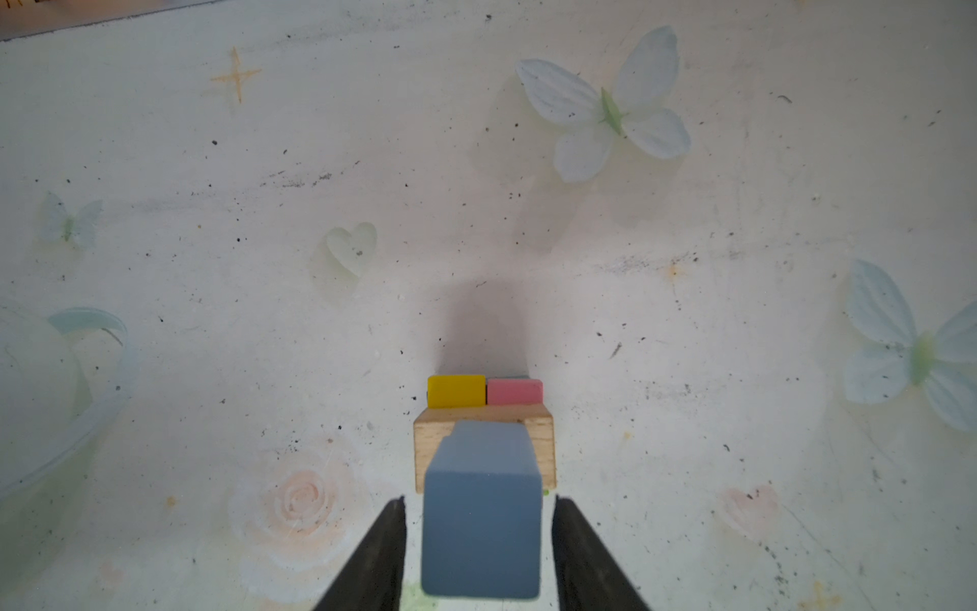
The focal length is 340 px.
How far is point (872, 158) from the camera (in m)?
0.218
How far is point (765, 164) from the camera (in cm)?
22.0
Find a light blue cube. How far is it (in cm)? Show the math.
Location: (483, 480)
Opposite edges: (424, 507), (541, 511)
Apparent size = √((541 − 424)² + (511 − 507)²) = 117 px
Physical size ≈ 2.9 cm
Depth = focal length × physical size / apparent size = 340 × 2.9 / 117 = 8.4 cm
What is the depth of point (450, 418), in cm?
15.0
